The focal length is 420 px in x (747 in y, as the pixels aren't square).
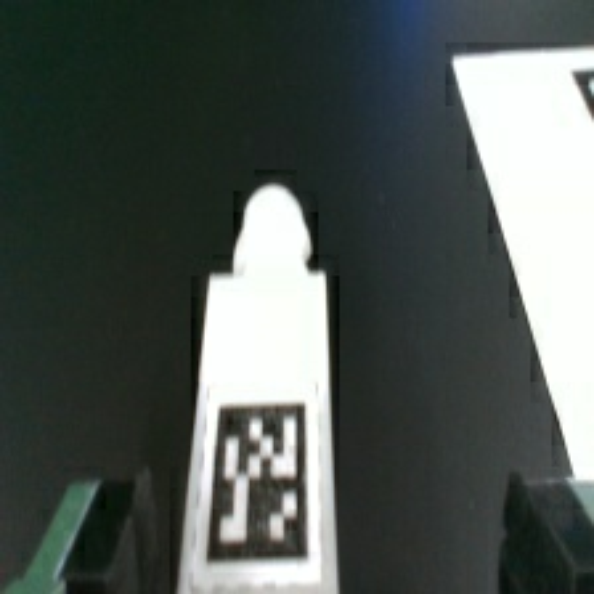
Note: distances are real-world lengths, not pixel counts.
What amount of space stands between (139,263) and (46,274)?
3.4 cm

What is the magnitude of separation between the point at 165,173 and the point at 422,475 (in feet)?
0.40

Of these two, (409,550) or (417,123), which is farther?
(417,123)

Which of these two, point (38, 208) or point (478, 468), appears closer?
point (478, 468)

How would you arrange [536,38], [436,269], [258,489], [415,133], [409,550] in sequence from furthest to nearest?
[536,38]
[415,133]
[436,269]
[409,550]
[258,489]

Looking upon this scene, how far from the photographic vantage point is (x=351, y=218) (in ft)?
0.53

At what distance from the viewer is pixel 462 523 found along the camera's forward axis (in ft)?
0.38

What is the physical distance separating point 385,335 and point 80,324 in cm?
10.4

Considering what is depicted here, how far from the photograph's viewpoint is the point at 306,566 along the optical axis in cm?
8.3

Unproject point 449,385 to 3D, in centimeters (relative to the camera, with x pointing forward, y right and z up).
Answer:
(13.2, 4.7, -1.7)

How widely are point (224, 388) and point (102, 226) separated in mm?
91

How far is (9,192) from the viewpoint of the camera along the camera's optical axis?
172 mm

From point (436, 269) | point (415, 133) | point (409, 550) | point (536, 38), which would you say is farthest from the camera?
point (536, 38)

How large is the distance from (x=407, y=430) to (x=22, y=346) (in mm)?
127

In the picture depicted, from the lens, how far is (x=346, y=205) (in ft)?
0.54

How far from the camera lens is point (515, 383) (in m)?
0.13

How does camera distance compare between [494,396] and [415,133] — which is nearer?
[494,396]

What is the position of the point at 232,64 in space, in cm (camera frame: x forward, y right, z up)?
(20.4, -3.4, 6.2)

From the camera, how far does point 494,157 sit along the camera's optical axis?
0.17 meters

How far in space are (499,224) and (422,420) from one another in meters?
0.06

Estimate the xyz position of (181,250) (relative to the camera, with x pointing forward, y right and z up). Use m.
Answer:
(0.157, -0.045, 0.009)

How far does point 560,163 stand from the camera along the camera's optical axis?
0.560ft

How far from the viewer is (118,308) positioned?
0.15 metres
